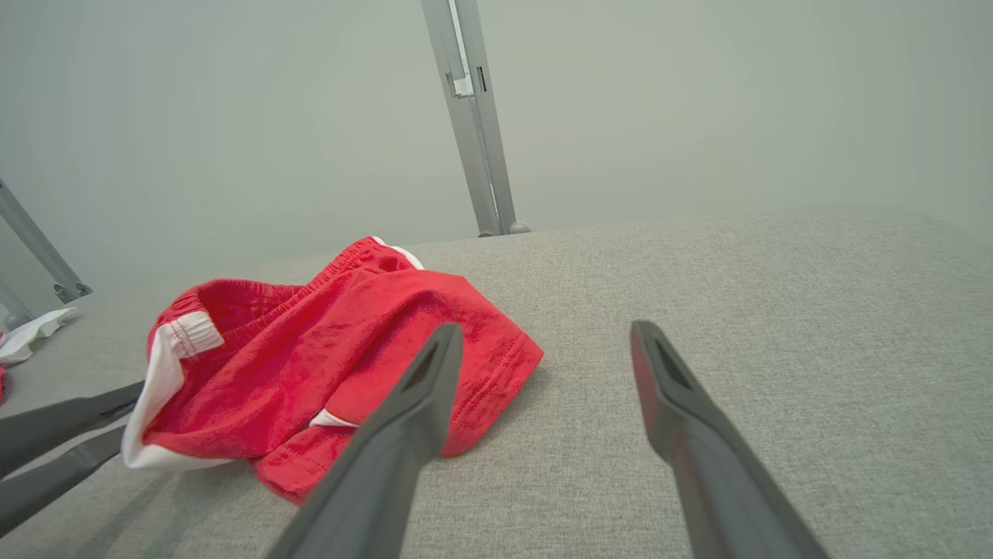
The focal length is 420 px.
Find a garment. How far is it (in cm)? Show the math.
Position in the image: (325, 363)
Endpoints: (126, 429), (510, 320)
Size in the image = √((510 − 126)² + (429 − 320)²) = 399 px
Real size ≈ 19.5 cm
Distance = focal length × real size / size in the image = 420 × 19.5 / 399 = 20.5 cm
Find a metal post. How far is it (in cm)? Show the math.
Position in the image: (471, 114)
Endpoints: (450, 118), (495, 107)
Size in the image = √((495 − 450)² + (118 − 107)²) = 46 px
Real size ≈ 6.7 cm
Distance = focal length × real size / size in the image = 420 × 6.7 / 46 = 61.2 cm
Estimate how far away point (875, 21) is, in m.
0.51
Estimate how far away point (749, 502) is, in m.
0.06
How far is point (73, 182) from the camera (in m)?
0.73
